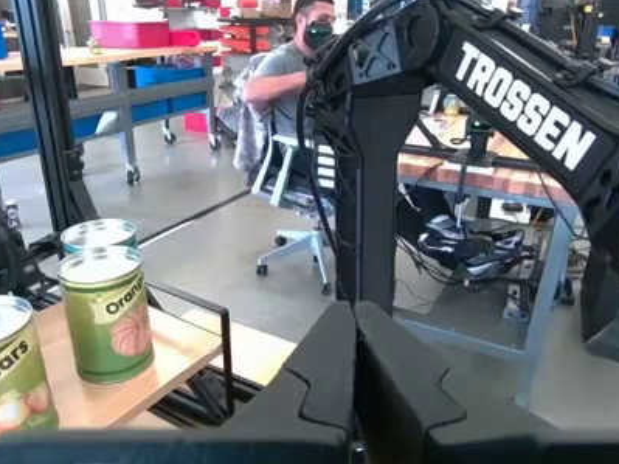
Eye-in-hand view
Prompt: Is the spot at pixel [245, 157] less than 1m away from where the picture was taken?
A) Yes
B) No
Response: B

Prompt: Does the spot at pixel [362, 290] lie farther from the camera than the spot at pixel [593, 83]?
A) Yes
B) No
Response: A

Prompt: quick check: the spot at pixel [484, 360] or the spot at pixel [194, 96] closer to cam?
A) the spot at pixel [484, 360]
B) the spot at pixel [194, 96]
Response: A

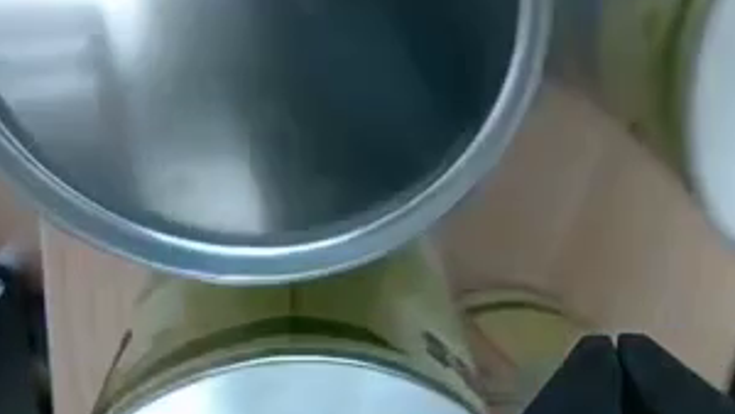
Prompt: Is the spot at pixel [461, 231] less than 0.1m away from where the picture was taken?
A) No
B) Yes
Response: A

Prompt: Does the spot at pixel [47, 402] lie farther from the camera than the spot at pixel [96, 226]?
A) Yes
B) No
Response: A

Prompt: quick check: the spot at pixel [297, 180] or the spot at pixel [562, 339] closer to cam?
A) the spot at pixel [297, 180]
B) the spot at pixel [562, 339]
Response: A

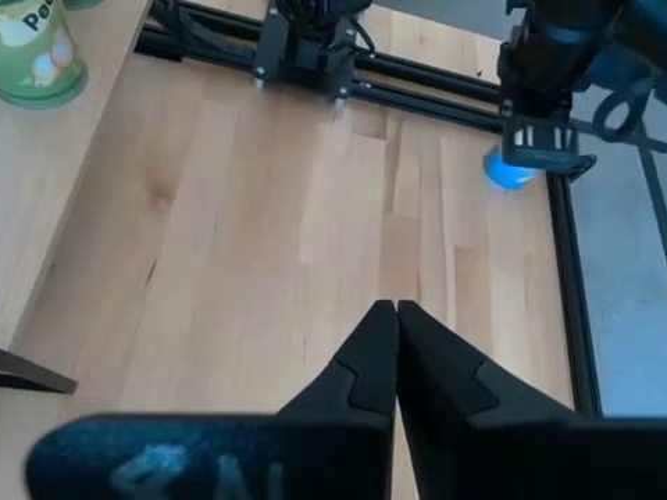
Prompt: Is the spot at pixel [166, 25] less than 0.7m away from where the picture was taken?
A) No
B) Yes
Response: B

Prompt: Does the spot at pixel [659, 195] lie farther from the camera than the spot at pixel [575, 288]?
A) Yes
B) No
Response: A

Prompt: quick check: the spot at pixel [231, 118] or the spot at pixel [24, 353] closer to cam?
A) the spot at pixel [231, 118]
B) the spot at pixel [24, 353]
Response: B

